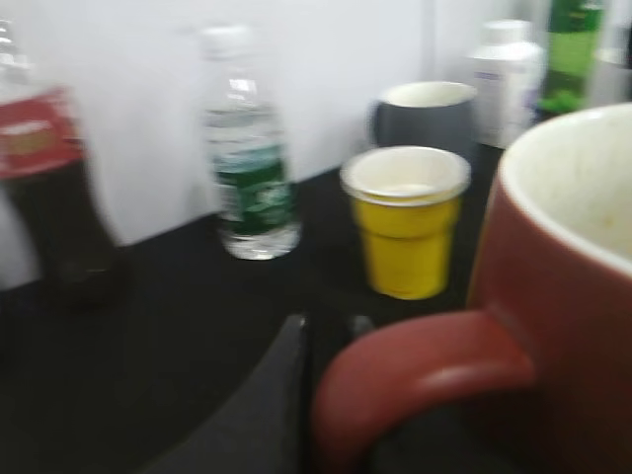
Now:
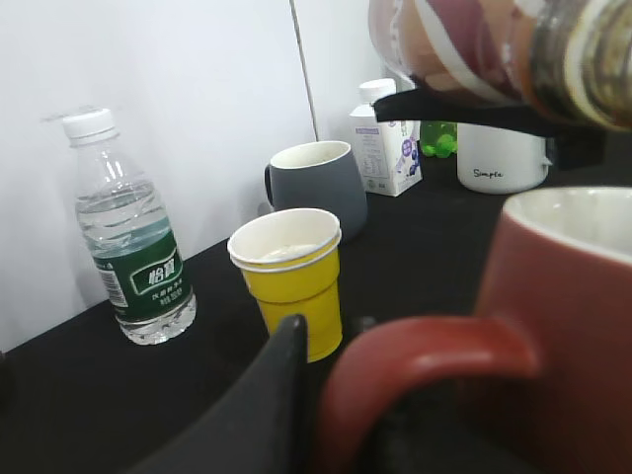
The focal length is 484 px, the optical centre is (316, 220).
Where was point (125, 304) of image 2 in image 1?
[238, 219]
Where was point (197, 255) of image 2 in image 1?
[296, 182]
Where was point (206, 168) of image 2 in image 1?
[317, 97]
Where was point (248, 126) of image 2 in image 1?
[362, 58]
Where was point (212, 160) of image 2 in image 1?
[323, 90]
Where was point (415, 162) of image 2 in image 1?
[535, 115]
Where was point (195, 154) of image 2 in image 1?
[308, 81]
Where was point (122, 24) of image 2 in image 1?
out of view
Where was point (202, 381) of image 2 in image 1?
[303, 300]
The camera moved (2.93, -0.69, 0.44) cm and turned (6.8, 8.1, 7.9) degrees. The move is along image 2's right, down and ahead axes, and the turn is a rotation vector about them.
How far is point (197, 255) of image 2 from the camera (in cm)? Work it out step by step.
Match in image 1: (296, 182)
Lens distortion: small
Without the rotation = (296, 182) rotated by (-6.8, -8.1, -7.9) degrees = (226, 247)
Disparity in x = 226 - 197 = 29 px
Pixels from centre = 226 - 316 = -90 px
Depth = (focal length * move right - pixels from centre * move ahead) / disparity = (484 * 2.93 - (-90) * 0.44) / 29 = (1418.12 - (-39.6)) / 29 = 1457.72 / 29 = 50.3 cm
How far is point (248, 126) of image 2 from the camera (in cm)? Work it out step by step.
Match in image 1: (362, 58)
Lens distortion: small
Without the rotation = (362, 58) rotated by (-6.8, -8.1, -7.9) degrees = (275, 120)
Disparity in x = 275 - 248 = 27 px
Pixels from centre = 275 - 316 = -41 px
Depth = (focal length * move right - pixels from centre * move ahead) / disparity = (484 * 2.93 - (-41) * 0.44) / 27 = (1418.12 - (-18.04)) / 27 = 1436.16 / 27 = 53.2 cm
